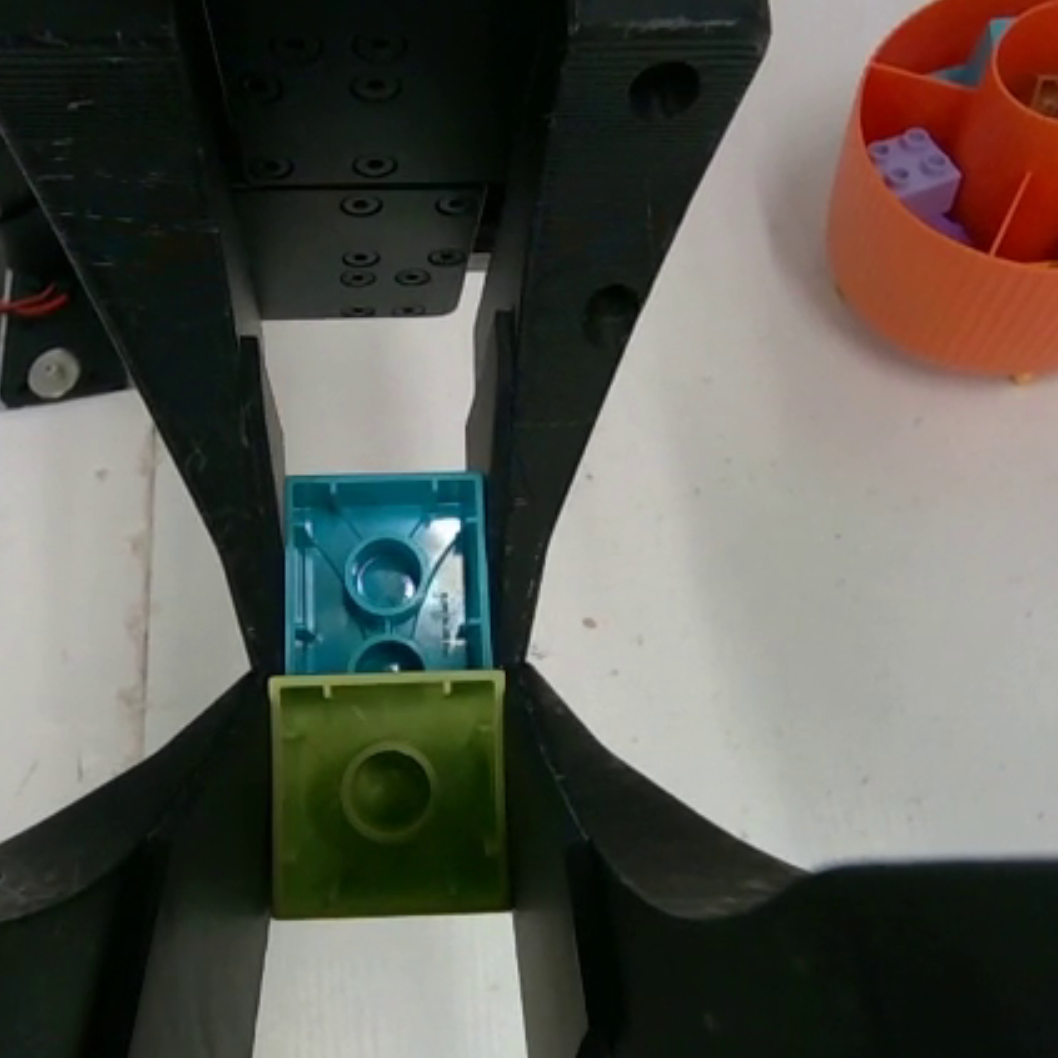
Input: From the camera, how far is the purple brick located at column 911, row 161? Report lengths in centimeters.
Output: 39.7
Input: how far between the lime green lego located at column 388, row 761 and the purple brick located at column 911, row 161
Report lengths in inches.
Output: 15.2
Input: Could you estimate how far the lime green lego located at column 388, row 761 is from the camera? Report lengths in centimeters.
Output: 12.8
